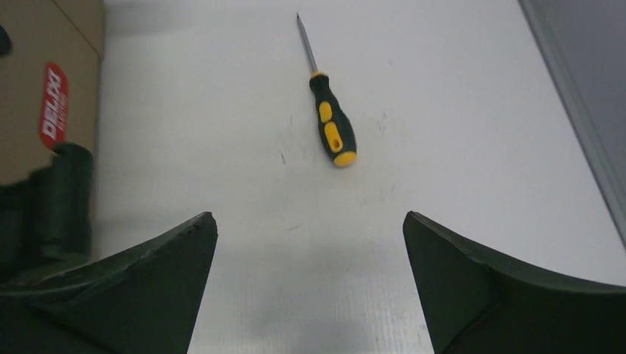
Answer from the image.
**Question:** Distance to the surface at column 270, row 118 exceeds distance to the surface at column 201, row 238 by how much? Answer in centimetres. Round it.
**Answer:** 19 cm

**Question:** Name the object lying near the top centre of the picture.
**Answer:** A screwdriver.

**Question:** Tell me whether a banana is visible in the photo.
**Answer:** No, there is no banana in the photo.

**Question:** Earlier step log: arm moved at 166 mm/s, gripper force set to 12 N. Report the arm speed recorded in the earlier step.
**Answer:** The arm speed recorded was 166 mm/s.

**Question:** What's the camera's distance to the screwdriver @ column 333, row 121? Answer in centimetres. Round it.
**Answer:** 29 cm

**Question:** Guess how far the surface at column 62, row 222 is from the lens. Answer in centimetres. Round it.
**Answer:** 13 cm

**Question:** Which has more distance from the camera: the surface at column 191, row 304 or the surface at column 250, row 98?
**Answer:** the surface at column 250, row 98

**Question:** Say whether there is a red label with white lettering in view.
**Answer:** Yes, there is a red label with white lettering.

